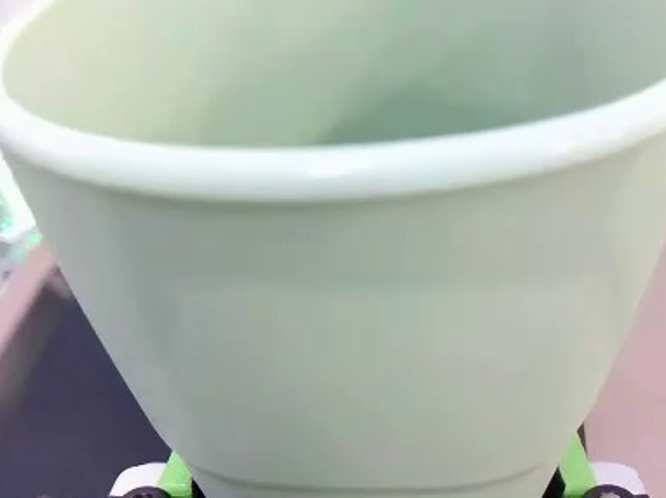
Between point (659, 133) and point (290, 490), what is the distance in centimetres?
6.0

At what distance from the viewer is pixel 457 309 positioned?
0.175ft

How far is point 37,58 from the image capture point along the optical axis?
72 millimetres

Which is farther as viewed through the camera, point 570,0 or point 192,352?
point 570,0

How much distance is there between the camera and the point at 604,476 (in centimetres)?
10.4

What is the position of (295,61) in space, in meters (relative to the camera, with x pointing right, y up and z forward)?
(-0.007, 0.034, 0.111)

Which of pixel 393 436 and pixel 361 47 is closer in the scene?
pixel 393 436

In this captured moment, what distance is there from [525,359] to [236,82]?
0.073m

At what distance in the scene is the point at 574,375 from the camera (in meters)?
0.067

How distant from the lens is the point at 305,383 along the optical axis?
0.195ft

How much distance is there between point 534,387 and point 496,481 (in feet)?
0.066

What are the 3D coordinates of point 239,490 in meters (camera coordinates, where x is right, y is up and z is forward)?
(-0.013, -0.033, 0.082)

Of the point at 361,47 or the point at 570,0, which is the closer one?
the point at 570,0

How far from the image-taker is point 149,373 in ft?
0.223

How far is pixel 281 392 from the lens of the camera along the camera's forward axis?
0.200ft

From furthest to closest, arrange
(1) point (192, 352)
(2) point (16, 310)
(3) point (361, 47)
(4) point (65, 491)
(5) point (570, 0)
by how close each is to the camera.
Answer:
(2) point (16, 310) > (4) point (65, 491) > (3) point (361, 47) > (5) point (570, 0) > (1) point (192, 352)

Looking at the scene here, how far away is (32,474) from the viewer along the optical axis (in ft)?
0.786

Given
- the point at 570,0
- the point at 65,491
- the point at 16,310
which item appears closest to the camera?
the point at 570,0

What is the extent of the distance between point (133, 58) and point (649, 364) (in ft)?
0.801

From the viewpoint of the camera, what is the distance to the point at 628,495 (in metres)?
0.095

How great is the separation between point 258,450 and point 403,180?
0.040 metres

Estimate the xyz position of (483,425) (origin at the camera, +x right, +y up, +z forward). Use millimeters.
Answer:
(16, -19, 66)

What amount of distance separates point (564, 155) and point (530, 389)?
2.9 cm
